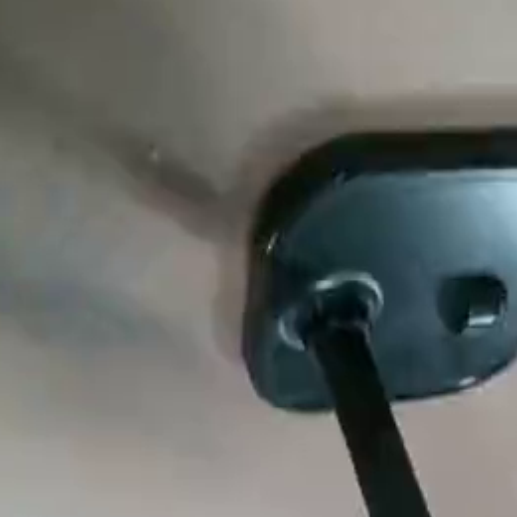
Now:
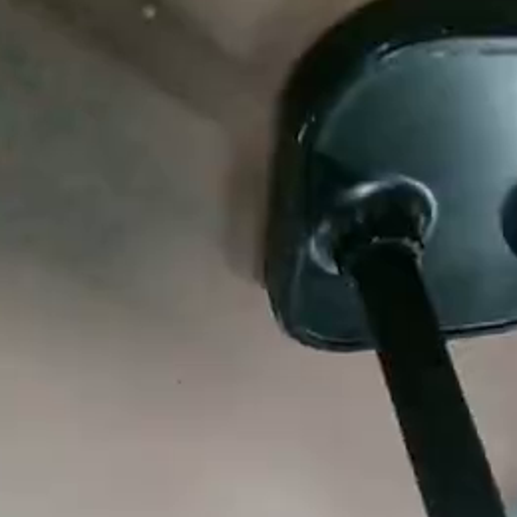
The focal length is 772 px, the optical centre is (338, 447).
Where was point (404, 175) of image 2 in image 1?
[355, 273]
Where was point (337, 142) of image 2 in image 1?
[299, 248]
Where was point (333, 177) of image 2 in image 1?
[296, 275]
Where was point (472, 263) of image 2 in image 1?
[418, 344]
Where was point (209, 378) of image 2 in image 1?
[198, 451]
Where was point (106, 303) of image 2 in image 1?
[111, 384]
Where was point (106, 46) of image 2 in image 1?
[120, 182]
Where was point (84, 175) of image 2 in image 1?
[98, 279]
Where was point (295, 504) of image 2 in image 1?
out of view
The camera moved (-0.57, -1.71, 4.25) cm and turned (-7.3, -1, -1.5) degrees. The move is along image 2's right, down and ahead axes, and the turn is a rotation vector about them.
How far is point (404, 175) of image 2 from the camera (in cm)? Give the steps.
In image 1: (355, 273)
Lens distortion: small
With the camera's turn undone = (355, 273) rotated by (7.3, 1, 1.5) degrees = (375, 167)
Disparity in x = 375 - 404 = -29 px
Pixels from centre = 375 - 338 = 37 px
Depth = (focal length * move right - pixels from centre * move ahead) / disparity = (772 * (-0.57) - 37 * 4.25) / (-29) = (-440.04 - 157.25) / (-29) = -597.29 / (-29) = 20.6 cm
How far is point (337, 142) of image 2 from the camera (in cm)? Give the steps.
In image 1: (299, 248)
Lens distortion: small
With the camera's turn undone = (299, 248) rotated by (7.3, 1, 1.5) degrees = (318, 138)
Disparity in x = 318 - 337 = -19 px
Pixels from centre = 318 - 338 = -20 px
Depth = (focal length * move right - pixels from centre * move ahead) / disparity = (772 * (-0.57) - (-20) * 4.25) / (-19) = (-440.04 - (-85)) / (-19) = -355.04 / (-19) = 18.7 cm
